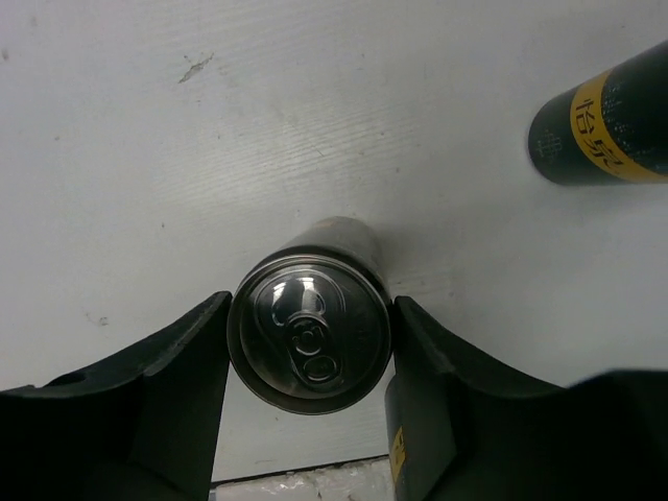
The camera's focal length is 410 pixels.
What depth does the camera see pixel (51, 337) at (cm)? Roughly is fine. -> Approx. 29 cm.
